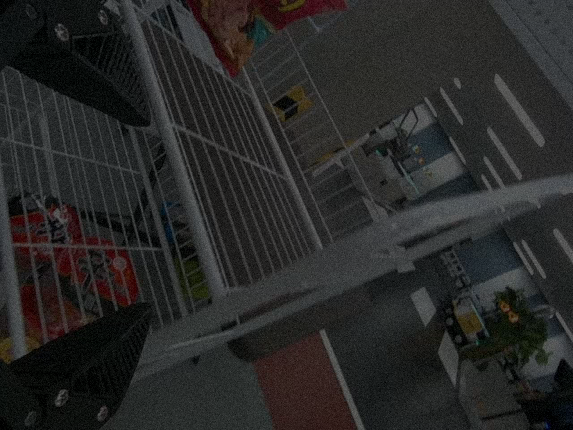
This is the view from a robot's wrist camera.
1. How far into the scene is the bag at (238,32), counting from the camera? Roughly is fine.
2 ft
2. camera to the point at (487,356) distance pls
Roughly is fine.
22 ft
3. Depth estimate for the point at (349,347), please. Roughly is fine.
9 ft
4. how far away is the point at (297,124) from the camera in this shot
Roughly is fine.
6 ft
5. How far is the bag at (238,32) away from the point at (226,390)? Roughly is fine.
5 ft
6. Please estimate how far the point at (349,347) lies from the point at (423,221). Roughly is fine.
10 ft
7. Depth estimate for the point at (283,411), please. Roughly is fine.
6 ft
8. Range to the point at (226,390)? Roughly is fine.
5 ft
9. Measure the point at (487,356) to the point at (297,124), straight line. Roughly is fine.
23 ft
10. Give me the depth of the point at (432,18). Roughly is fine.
5 ft
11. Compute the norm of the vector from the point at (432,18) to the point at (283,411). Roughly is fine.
6 ft
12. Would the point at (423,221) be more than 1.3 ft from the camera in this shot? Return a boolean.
false
